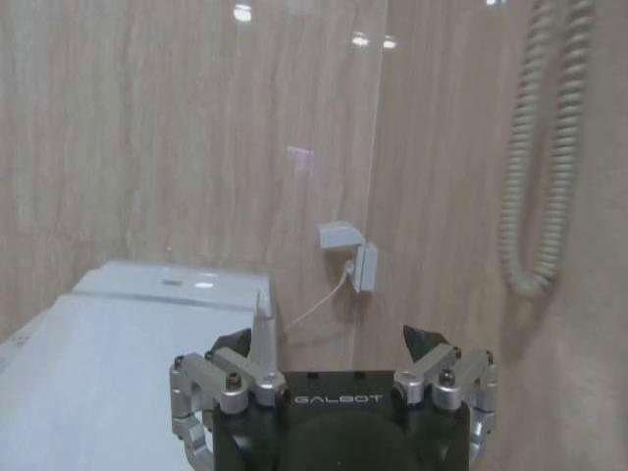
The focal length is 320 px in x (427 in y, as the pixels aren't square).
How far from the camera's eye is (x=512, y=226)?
289 mm

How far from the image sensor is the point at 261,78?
2.893 feet

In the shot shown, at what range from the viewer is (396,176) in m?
0.71

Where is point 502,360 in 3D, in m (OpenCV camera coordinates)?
(0.200, 0.097, 0.333)

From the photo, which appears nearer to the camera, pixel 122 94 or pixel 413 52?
pixel 413 52

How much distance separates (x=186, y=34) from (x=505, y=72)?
806 millimetres

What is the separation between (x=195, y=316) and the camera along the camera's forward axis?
1.966 ft

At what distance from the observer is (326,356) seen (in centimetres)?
95.3

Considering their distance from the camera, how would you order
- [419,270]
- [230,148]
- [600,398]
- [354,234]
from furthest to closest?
[230,148], [354,234], [419,270], [600,398]

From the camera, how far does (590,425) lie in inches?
9.33

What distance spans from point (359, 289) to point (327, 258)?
0.15m

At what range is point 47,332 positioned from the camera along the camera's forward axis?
0.54 meters

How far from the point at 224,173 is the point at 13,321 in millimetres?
667

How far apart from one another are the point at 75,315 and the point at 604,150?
0.76 m

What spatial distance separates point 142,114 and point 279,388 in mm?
920

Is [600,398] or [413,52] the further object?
[413,52]

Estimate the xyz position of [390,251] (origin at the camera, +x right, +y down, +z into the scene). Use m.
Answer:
(0.169, 0.021, 0.719)

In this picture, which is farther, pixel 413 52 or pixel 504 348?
pixel 413 52

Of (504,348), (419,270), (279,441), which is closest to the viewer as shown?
(279,441)

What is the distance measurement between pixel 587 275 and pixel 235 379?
0.925ft

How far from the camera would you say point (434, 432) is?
11.8cm

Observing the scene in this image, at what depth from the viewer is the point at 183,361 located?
15.1 cm

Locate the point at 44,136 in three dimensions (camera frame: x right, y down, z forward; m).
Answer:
(-0.741, -0.210, 0.850)
